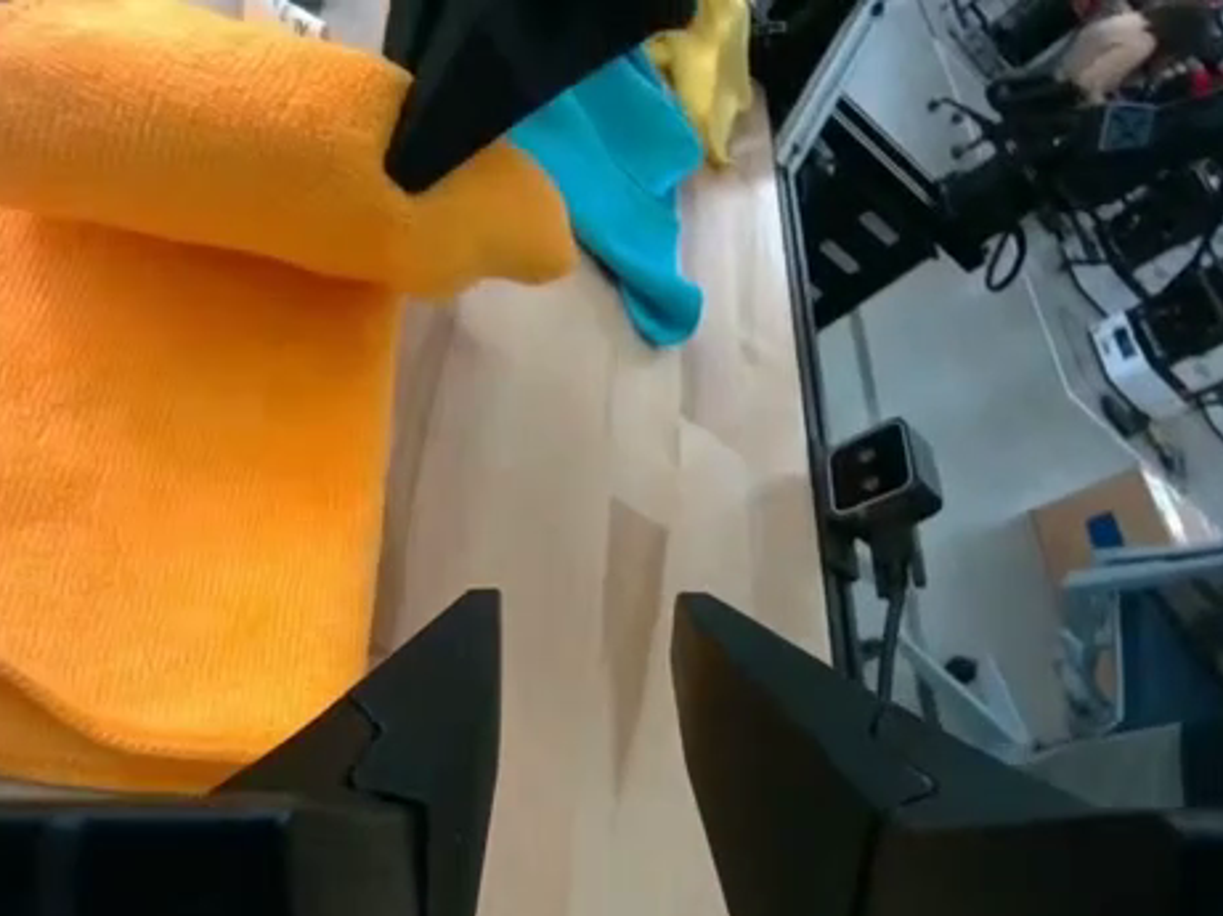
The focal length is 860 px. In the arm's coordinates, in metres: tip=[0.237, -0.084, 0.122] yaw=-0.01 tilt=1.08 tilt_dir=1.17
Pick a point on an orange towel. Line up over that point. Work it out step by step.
Orange towel: at (25, 545)
Where the gripper would land: (205, 850)
Error right in the picture ≈ -0.063 m
Error up in the picture ≈ 0.054 m
Picture right, in the arm's axes = (cos(yaw), sin(yaw)) = (cos(-0.01), sin(-0.01)) = (1.000, -0.010)
Picture up, in the arm's axes = (-sin(yaw), cos(yaw)) = (0.010, 1.000)
Move = error right × picture right + error up × picture up = -0.063 × (1.000, -0.010) + 0.054 × (0.010, 1.000) = (-0.062, 0.055) m
New position = tip + move = (0.237, -0.084) + (-0.062, 0.055) = (0.175, -0.029) m
Length of the move = √((-0.062)² + 0.055²) = 0.083 m
Lined up before the move (within 0.02 m)? 0.083 ≥ 0.02, so no
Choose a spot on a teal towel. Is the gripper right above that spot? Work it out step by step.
Teal towel: at (608, 136)
Where the gripper would land: (205, 850)
Error right in the picture ≈ 0.135 m
Error up in the picture ≈ 0.388 m
Picture right, in the arm's axes = (cos(yaw), sin(yaw)) = (cos(-0.01), sin(-0.01)) = (1.000, -0.010)
Picture up, in the arm's axes = (-sin(yaw), cos(yaw)) = (0.010, 1.000)
Move = error right × picture right + error up × picture up = 0.135 × (1.000, -0.010) + 0.388 × (0.010, 1.000) = (0.139, 0.387) m
New position = tip + move = (0.237, -0.084) + (0.139, 0.387) = (0.376, 0.303) m
Length of the move = √(0.139² + 0.387²) = 0.411 m
Lined up (within 0.02 m)? 0.411 ≥ 0.02, so no
